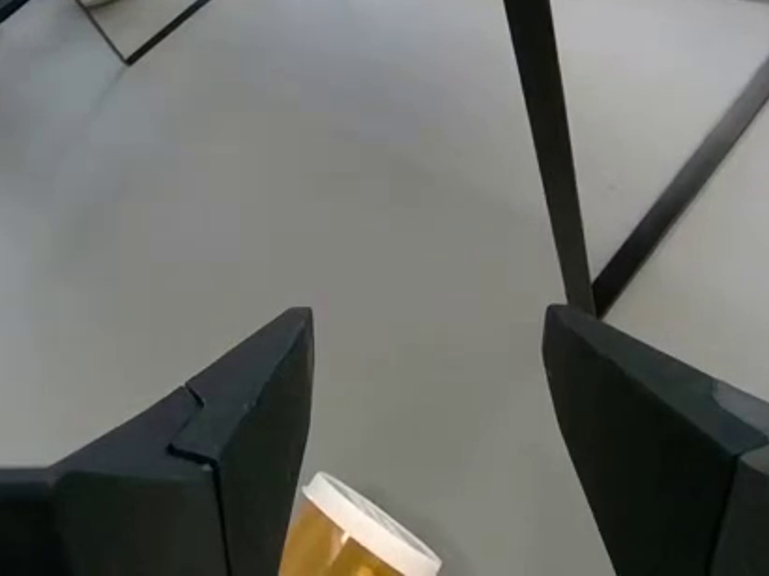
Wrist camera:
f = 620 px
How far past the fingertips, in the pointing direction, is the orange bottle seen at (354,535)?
3.6 cm forward.

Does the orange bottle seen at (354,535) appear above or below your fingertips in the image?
In the image, the orange bottle seen at (354,535) is below the fingertips.

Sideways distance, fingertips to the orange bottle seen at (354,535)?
Close to 1.9 cm to the left.

